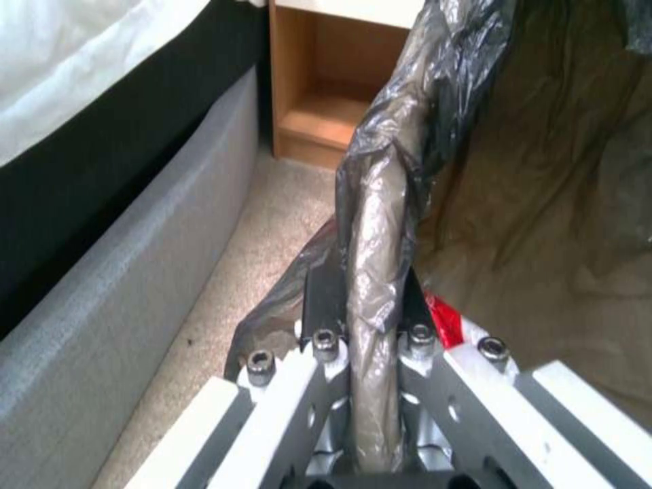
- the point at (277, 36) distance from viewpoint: 72.9 centimeters
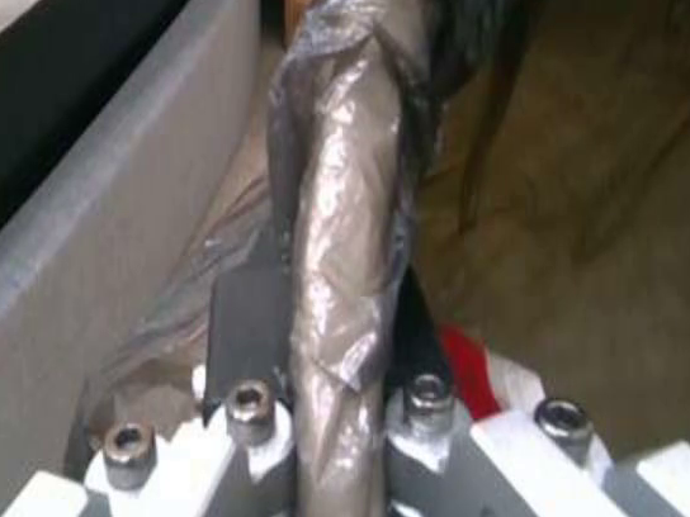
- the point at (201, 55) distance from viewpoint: 72.5 centimeters
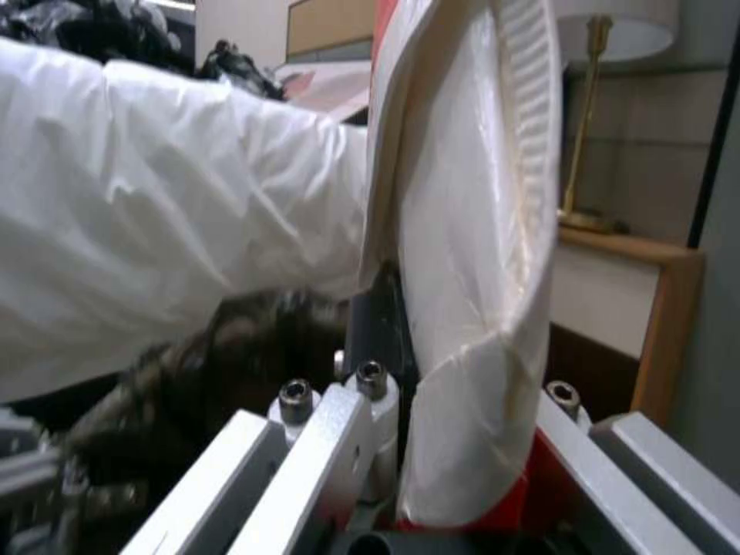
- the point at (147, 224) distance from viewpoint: 47.5 centimeters
